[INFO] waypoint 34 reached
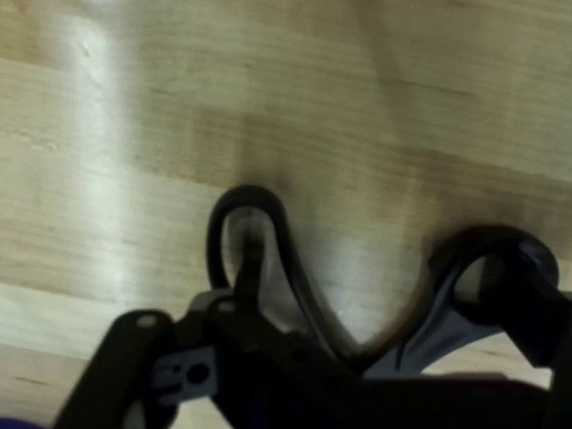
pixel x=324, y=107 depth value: 0.142 meters
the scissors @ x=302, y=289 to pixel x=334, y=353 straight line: 0.028 meters
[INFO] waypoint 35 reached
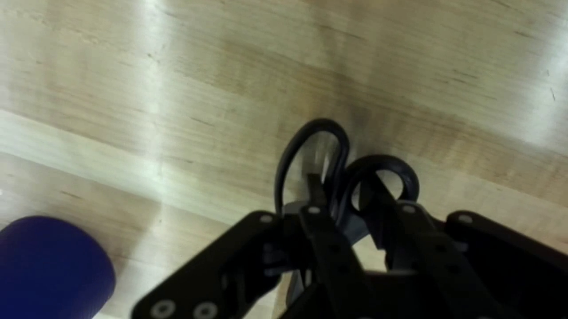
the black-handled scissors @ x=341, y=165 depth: 0.166 meters
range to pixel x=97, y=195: 0.198 meters
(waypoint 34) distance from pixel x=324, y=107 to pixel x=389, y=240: 0.050 meters
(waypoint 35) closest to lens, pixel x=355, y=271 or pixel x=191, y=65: pixel x=355, y=271
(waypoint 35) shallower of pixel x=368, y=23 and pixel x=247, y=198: pixel x=368, y=23
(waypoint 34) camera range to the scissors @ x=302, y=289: 0.158 meters
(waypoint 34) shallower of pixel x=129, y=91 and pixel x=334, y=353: pixel x=129, y=91
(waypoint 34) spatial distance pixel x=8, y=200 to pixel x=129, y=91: 0.057 meters
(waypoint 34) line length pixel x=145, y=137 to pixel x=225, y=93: 0.030 meters
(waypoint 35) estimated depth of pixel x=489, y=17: 0.150 meters
